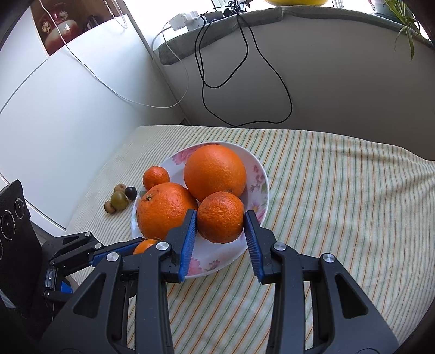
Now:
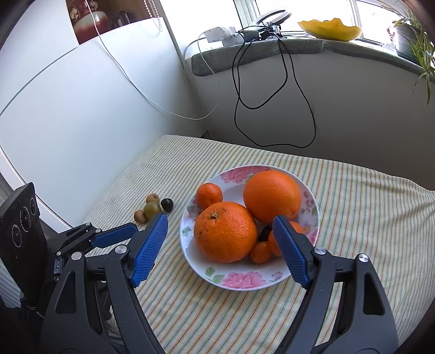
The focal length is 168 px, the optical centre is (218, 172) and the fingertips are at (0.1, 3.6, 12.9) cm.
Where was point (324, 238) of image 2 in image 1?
[285, 221]
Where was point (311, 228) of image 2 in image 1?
[259, 208]
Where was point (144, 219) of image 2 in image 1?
[112, 209]
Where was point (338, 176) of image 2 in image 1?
[306, 146]
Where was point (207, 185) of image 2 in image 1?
[151, 169]
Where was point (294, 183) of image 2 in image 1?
[237, 157]
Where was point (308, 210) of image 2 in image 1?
[258, 187]
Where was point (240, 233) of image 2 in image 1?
[169, 214]
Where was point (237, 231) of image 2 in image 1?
[166, 212]
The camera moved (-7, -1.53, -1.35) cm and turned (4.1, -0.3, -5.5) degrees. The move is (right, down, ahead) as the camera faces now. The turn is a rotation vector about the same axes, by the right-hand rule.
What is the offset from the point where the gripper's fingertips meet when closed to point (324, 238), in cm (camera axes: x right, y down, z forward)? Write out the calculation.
In image 1: (285, 221)
Lens distortion: too large to triangulate
Depth ≈ 16.7 cm
Right of the camera ≈ 13.3 cm
Down from the camera ≈ 8.3 cm
From the fingertips = (right, down, depth) - fingertips = (13.3, 8.3, 16.7) - (0.1, 3.6, 12.9) = (13.2, 4.7, 3.8) cm
Would closing now pinch that exact spot? no
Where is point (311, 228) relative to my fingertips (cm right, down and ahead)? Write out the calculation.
In image 1: (259, 208)
Lens distortion: too large to triangulate
Depth ≈ 16.0 cm
Right of the camera ≈ 10.4 cm
Down from the camera ≈ 6.3 cm
From the fingertips = (right, down, depth) - fingertips = (10.4, 6.3, 16.0) - (0.1, 3.6, 12.9) = (10.3, 2.7, 3.1) cm
Would closing now pinch that exact spot? no
